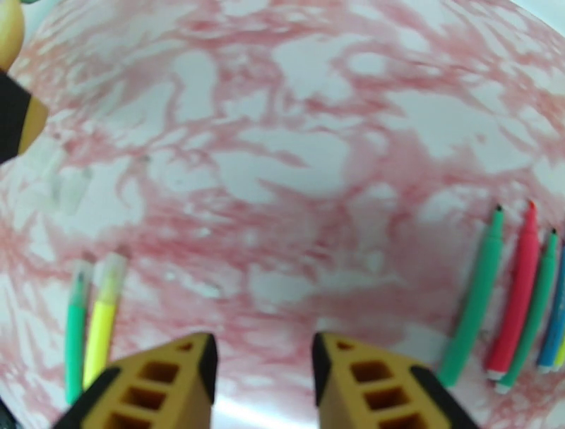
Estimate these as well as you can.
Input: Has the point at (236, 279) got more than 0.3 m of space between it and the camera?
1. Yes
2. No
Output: 2.
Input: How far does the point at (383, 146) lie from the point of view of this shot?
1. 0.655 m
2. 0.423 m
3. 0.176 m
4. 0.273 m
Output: 3.
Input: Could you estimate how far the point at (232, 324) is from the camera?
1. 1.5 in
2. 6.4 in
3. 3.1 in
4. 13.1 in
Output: 2.
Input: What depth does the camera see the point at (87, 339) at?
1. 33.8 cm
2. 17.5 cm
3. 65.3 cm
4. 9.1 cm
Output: 2.
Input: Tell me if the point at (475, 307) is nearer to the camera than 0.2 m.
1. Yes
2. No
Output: 1.
